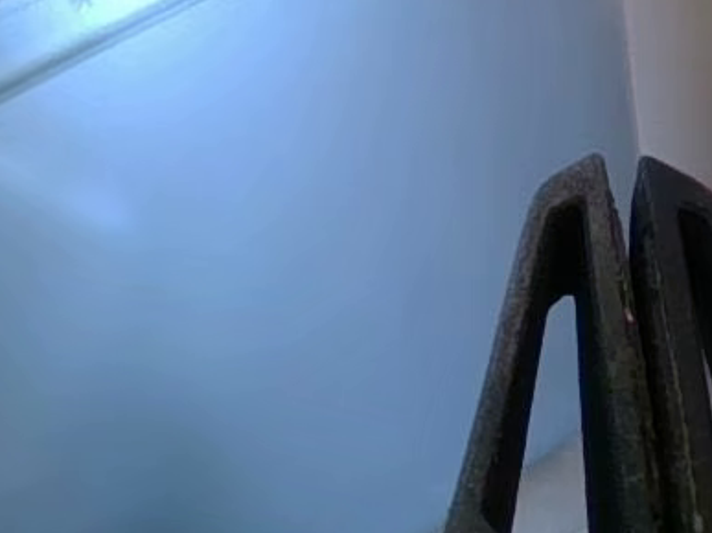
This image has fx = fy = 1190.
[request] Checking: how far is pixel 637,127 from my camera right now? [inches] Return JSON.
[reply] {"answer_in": 37.8}
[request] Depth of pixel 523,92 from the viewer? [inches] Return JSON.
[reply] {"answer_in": 33.9}
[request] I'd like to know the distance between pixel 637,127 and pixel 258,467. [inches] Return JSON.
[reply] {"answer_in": 16.6}
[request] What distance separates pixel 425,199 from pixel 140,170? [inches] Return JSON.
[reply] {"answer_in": 9.1}
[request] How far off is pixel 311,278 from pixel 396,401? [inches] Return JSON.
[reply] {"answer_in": 8.1}
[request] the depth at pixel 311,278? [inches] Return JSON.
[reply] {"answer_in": 34.8}
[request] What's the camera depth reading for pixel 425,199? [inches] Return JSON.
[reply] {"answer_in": 34.8}
